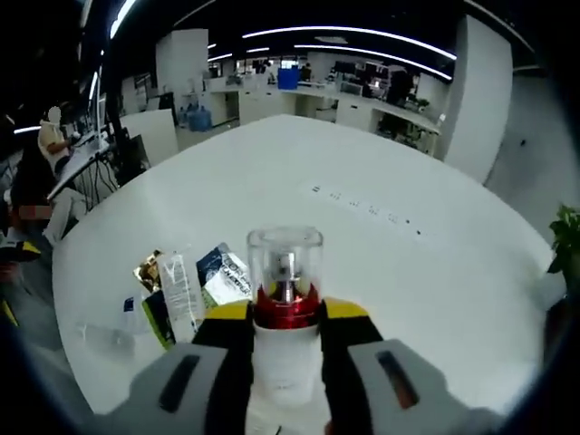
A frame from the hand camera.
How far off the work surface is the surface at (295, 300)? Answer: 0.125 meters
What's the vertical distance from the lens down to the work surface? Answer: 0.219 meters
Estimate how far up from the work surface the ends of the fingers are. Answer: 0.092 meters
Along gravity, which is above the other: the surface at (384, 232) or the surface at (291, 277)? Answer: the surface at (291, 277)
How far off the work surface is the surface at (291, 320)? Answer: 0.119 meters
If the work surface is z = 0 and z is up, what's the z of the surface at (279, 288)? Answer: 0.128 meters
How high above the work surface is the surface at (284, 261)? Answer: 0.137 meters
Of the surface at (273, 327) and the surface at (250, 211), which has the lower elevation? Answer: the surface at (250, 211)
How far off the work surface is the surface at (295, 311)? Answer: 0.122 meters
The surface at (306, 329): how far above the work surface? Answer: 0.115 meters
